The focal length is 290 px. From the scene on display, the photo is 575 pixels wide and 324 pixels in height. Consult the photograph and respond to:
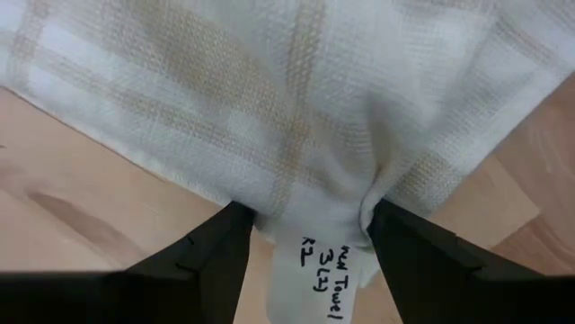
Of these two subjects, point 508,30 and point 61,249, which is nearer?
point 508,30

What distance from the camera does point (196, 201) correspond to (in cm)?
10.2

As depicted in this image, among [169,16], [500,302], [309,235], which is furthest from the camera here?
[309,235]

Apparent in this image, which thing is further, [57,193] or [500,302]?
[57,193]

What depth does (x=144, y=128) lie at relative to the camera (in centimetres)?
9.3

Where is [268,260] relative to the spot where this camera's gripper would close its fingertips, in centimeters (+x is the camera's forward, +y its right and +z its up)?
(0.5, -1.7, -2.1)

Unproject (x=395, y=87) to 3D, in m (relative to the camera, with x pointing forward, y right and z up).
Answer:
(0.084, 0.033, 0.022)

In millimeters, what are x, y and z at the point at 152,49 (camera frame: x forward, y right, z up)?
(86, -40, 34)

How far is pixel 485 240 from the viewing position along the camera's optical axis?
106 millimetres

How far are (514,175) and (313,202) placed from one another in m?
0.07

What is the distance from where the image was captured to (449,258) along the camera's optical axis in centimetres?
6.2

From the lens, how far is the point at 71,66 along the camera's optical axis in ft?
0.28

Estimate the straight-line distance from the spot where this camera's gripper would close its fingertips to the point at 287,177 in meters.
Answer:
0.02

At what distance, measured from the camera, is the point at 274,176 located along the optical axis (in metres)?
0.10

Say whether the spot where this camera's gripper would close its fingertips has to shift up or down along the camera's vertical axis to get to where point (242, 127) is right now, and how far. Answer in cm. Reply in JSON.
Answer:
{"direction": "up", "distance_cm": 3.0}

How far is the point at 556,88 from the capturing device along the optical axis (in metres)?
0.09

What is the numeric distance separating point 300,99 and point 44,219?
10.3cm

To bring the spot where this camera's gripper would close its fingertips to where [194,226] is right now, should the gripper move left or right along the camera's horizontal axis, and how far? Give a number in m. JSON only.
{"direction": "left", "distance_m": 0.044}

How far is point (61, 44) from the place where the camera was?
0.281ft

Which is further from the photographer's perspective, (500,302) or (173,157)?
(173,157)

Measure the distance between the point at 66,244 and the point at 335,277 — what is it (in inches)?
4.07

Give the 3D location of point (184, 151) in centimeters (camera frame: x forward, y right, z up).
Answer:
(9.5, -3.3, 0.3)

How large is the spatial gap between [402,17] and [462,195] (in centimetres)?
6.5

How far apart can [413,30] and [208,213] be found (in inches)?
3.49

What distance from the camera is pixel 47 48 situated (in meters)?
0.09

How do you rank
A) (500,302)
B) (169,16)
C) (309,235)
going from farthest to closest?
1. (309,235)
2. (169,16)
3. (500,302)

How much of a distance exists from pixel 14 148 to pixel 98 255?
0.152 ft
